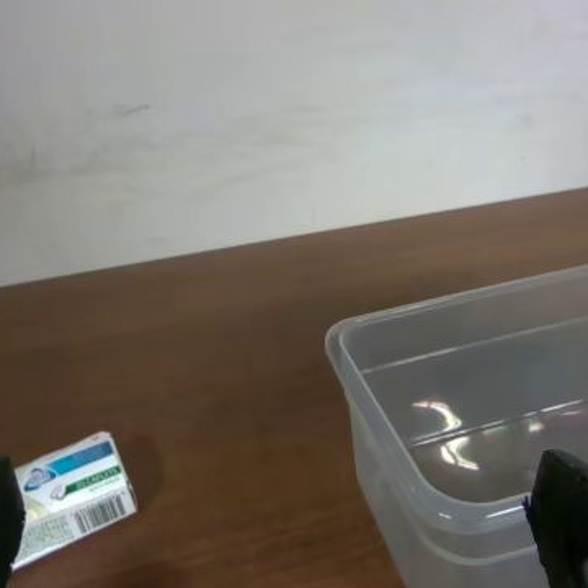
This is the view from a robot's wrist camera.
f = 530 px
Is the gripper going to be short of the container at 564,360 even after moving 0.094 m in the direction it points? (Y/N) Y
The container at 564,360 on the left side of the tool? (Y/N) N
